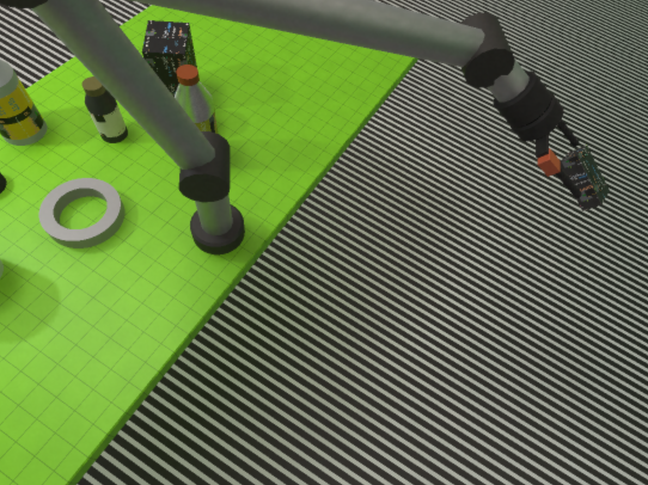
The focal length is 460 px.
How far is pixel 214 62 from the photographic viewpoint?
931 mm

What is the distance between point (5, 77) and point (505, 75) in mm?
716

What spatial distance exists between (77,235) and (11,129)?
0.750 ft

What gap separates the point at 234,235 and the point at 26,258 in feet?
1.002

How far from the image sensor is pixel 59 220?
0.730 meters

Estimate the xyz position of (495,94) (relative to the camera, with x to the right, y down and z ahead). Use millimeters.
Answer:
(230, -198, 600)

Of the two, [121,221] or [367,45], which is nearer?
[367,45]

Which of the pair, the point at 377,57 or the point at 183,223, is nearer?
the point at 183,223

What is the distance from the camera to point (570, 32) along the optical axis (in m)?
2.319

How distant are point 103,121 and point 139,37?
0.933 ft

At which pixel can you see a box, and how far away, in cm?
(585,177), 65.4 cm

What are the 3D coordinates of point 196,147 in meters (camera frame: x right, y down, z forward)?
(-0.148, -0.111, 0.537)

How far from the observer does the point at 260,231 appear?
756mm

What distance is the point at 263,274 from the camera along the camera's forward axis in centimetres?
151.1

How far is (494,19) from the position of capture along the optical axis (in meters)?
0.562

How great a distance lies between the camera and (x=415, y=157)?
1.812 m

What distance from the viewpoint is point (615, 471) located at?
1.317 meters

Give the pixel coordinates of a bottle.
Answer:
[0,94]
